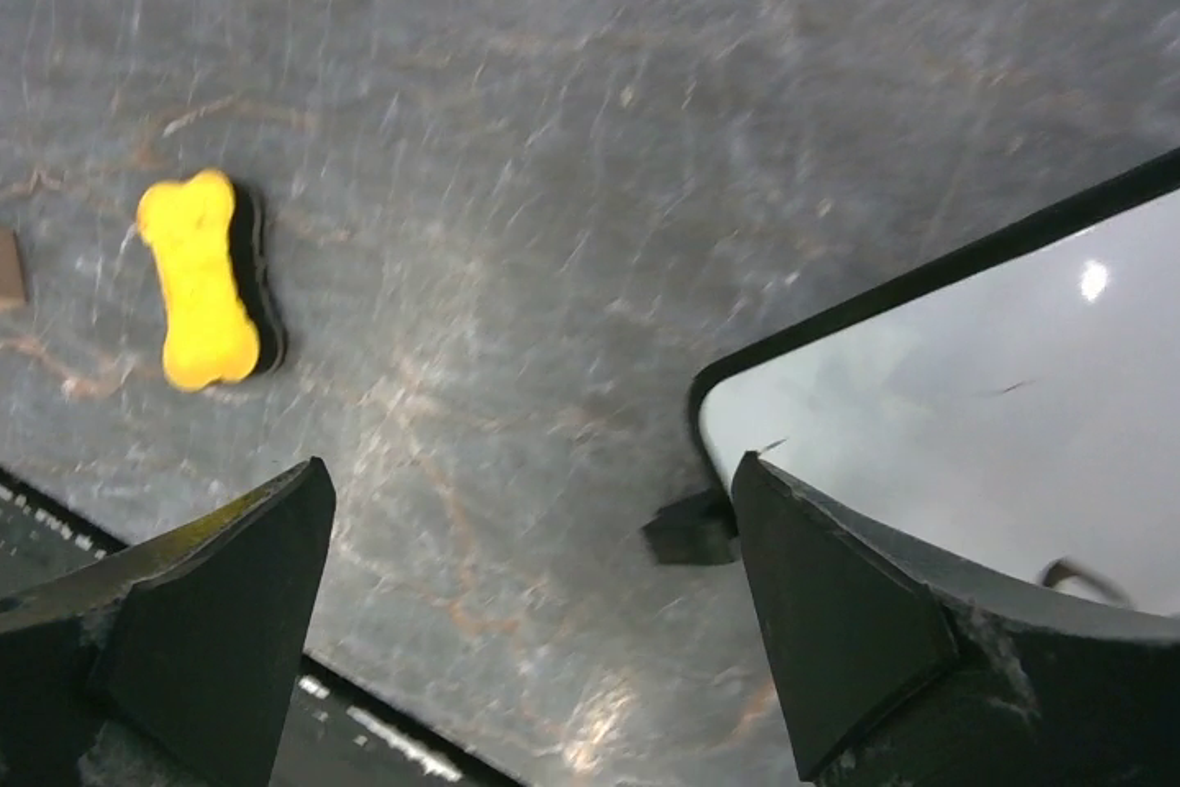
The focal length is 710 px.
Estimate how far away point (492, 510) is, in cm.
24.3
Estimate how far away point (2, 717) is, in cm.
5.9
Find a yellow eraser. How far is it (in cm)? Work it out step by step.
Location: (184, 209)
Endpoints: (182, 182), (215, 381)
Span in pixels = sqrt((215 - 182)^2 + (381 - 182)^2) = 202 px
Physical span: about 6.9 cm
Depth = focal length * physical span / span in pixels = 710 * 6.9 / 202 = 24.3 cm
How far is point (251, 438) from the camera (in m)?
0.259
